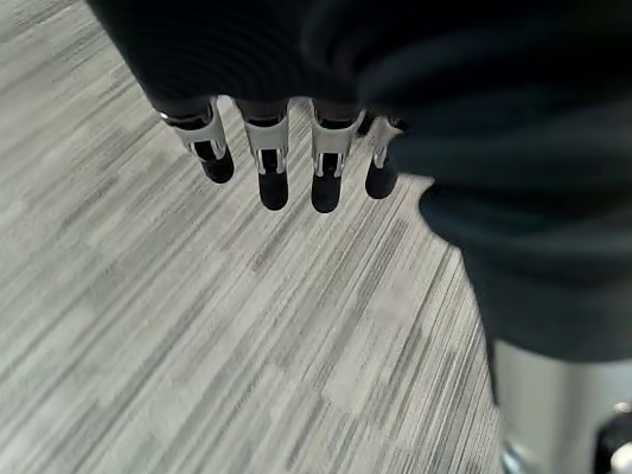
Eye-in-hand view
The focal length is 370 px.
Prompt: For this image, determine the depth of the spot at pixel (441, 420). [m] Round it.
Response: ~0.59 metres

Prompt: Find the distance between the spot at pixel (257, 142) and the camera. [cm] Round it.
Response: ~14 centimetres

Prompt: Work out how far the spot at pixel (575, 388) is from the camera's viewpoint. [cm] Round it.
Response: ~7 centimetres

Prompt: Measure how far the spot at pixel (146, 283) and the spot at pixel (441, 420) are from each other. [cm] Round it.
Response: ~51 centimetres

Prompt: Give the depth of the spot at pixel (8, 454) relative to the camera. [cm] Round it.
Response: ~46 centimetres

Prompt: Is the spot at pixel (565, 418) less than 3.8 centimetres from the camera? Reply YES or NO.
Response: NO

